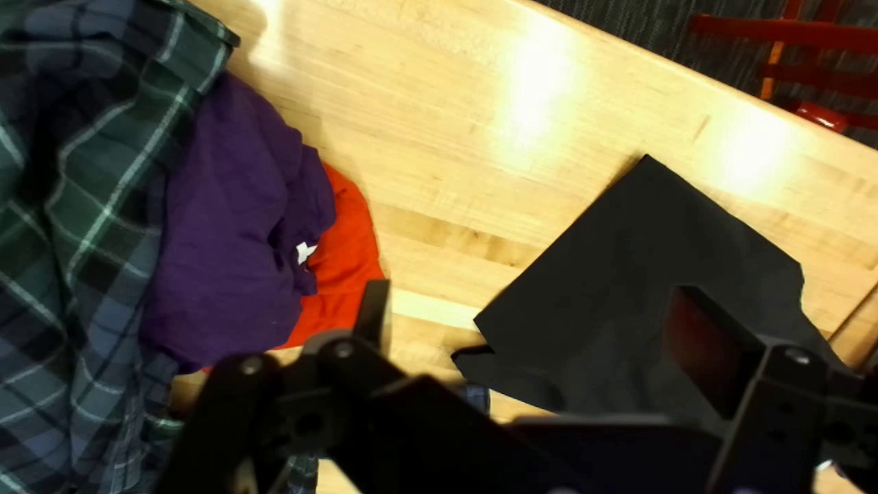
> Width of the purple garment greater than 3.7 cm?
Yep.
> What's the biggest dimension of the purple garment (centimetres)? Use a full sentence.
The maximum extent of the purple garment is roughly 19.9 cm.
> farther from camera: the black cloth or the purple garment? Use a full sentence.
Between the black cloth and the purple garment, the object deeper in the scene is the black cloth.
